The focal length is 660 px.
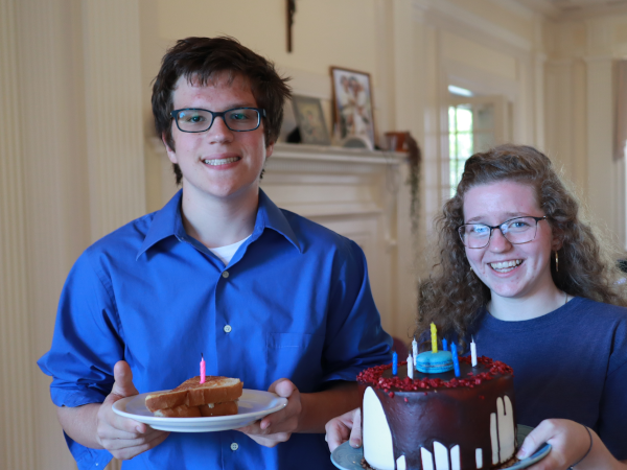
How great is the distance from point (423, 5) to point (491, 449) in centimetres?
506

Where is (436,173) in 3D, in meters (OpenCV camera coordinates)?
(1.11, -0.55, 5.92)

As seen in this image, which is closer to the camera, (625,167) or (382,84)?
(382,84)

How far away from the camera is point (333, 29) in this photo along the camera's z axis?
4.36 meters

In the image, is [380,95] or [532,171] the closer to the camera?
[532,171]

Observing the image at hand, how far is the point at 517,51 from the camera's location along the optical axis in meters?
7.36

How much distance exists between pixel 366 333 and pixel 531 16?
7213mm

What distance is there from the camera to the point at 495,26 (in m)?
6.77

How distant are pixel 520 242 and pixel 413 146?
12.0ft

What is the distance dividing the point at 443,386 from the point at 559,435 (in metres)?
0.18

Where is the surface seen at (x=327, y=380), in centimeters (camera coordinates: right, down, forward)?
(3, 31, 138)

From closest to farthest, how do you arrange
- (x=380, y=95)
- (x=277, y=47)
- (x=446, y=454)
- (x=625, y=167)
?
(x=446, y=454) < (x=277, y=47) < (x=380, y=95) < (x=625, y=167)

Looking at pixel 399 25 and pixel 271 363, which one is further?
pixel 399 25

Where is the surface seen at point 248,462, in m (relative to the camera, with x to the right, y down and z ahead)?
(-0.13, 0.44, 1.28)

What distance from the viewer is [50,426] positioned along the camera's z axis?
104 inches

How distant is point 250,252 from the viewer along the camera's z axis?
1.36m

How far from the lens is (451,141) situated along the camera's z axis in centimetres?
677

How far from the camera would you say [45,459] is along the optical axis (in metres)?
2.63

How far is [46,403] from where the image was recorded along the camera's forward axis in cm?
263

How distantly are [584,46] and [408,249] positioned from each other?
450 centimetres

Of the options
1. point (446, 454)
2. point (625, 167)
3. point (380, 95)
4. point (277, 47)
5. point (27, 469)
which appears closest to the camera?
point (446, 454)

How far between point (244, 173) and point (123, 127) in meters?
1.80

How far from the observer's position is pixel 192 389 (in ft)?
3.66
